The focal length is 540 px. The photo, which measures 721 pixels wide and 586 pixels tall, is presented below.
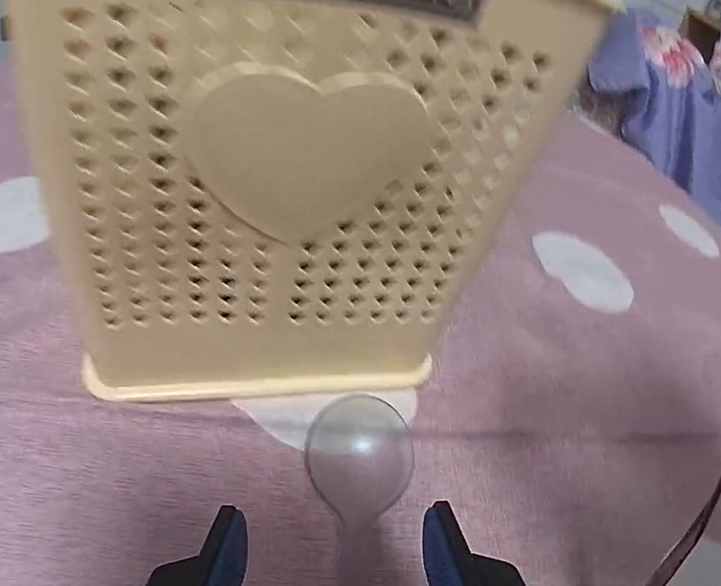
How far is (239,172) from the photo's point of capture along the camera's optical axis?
0.119 m

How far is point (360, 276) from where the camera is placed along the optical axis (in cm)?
15.8

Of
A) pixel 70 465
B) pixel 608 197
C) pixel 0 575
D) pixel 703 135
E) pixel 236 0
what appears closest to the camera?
pixel 236 0

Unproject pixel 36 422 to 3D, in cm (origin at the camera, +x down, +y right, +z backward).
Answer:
(4.1, -11.2, -15.5)

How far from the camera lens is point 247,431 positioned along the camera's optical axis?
172mm

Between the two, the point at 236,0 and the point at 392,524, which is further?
the point at 392,524

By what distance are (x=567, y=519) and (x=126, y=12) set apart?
0.202 meters

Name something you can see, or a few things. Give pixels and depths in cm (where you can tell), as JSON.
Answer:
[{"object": "clear plastic spoon", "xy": [357, 467]}, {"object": "cream perforated utensil holder", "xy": [283, 164], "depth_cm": 12.1}]

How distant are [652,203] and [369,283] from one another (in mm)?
366

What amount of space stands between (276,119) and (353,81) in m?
0.019

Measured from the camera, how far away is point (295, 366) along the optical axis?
0.595 feet

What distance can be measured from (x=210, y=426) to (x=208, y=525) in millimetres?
37

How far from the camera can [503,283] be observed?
0.266 meters

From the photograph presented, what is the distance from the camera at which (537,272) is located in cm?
28.2

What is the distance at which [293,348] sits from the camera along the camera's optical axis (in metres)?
0.174

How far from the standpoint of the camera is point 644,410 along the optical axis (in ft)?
0.734

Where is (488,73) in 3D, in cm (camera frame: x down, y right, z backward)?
(-5.2, 3.0, -11.4)

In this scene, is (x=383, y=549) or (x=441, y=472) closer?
(x=383, y=549)
